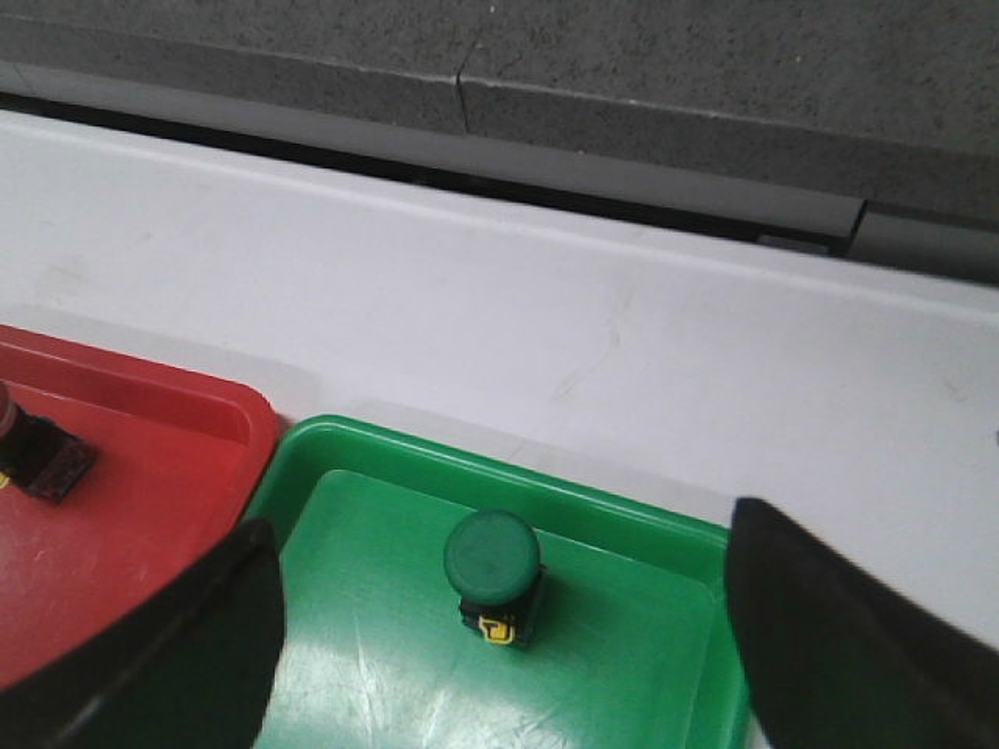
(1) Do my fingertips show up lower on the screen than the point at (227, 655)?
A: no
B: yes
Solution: A
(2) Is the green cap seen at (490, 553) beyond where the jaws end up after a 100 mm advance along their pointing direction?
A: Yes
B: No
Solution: A
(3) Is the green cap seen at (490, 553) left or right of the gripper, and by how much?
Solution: 6 mm to the left
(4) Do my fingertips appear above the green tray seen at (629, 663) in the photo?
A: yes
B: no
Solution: A
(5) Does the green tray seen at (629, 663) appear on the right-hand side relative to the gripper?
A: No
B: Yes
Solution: B
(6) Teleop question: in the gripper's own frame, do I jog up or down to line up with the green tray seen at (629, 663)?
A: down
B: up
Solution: A
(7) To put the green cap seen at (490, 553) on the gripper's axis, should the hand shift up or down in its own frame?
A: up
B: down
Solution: B
